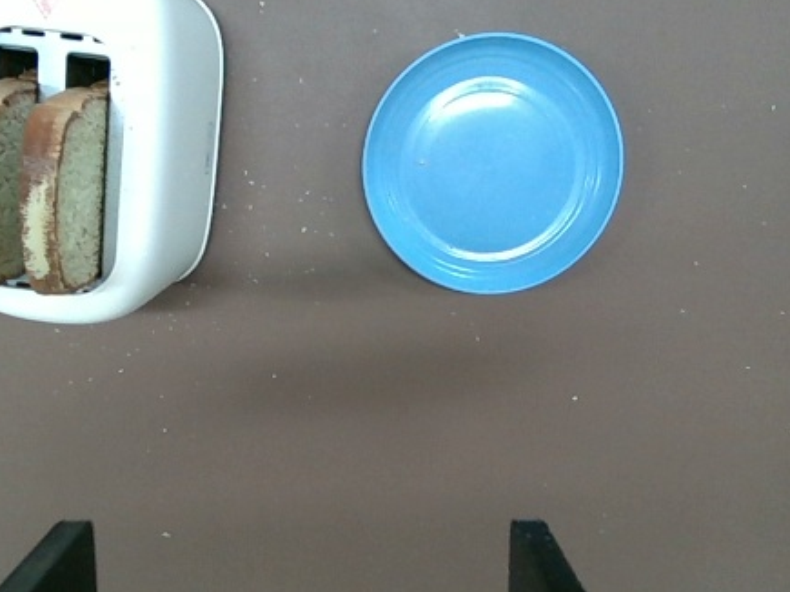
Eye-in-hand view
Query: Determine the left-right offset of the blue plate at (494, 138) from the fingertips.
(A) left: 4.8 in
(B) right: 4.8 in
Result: (B) right: 4.8 in
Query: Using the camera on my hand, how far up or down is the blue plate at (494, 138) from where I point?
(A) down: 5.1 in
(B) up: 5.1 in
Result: (B) up: 5.1 in
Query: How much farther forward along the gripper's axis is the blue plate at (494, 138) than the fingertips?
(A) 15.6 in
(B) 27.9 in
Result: (A) 15.6 in
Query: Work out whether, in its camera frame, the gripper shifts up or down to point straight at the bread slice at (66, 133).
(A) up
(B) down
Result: (A) up
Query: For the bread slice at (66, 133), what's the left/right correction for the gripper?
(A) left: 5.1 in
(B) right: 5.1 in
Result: (A) left: 5.1 in
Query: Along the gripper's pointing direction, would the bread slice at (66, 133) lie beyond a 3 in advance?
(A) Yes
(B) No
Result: (A) Yes
